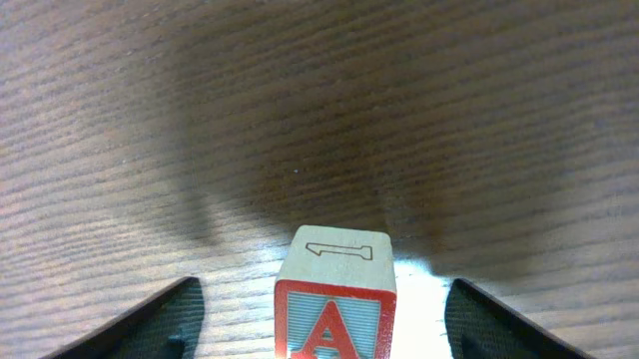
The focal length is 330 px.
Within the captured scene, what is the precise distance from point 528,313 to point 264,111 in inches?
4.27

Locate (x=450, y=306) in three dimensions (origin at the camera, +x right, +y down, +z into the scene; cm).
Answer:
(3.6, 3.6, 9.1)

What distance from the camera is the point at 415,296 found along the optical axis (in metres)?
0.110

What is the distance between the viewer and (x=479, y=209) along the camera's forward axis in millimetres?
98

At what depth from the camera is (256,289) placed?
11.7cm

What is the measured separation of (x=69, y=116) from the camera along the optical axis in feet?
0.347

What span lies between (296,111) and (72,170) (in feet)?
0.271

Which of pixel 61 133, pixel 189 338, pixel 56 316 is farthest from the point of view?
pixel 56 316

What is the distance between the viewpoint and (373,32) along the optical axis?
8.8 cm

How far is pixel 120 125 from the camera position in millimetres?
105

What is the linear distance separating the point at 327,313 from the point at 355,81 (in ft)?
0.205

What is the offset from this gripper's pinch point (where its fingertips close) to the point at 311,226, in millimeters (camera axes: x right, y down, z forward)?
(-2, -19, 7)

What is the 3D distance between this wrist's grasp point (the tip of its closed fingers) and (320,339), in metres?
0.015

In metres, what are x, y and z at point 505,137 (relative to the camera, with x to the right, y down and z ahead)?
(0.052, -0.012, 0.091)

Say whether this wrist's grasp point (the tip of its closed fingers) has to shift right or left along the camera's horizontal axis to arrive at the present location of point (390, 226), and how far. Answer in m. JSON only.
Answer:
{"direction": "right", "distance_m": 0.023}

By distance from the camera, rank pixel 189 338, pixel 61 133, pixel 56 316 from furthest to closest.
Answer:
1. pixel 56 316
2. pixel 61 133
3. pixel 189 338

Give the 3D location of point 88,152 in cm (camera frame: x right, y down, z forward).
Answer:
(-7.9, -1.0, 10.9)

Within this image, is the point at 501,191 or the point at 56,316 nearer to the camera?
the point at 501,191

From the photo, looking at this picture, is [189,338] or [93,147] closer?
[189,338]

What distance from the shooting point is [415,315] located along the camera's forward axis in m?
0.112

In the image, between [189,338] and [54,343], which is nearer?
[189,338]

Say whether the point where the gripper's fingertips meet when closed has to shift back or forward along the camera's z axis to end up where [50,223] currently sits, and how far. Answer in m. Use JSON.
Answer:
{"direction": "forward", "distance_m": 0.024}

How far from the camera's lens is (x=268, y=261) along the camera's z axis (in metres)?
0.113

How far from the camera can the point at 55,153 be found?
0.111 metres

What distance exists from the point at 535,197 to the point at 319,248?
0.216ft

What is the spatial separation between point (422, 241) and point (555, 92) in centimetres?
5.6

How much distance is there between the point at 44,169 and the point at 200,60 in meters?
0.072
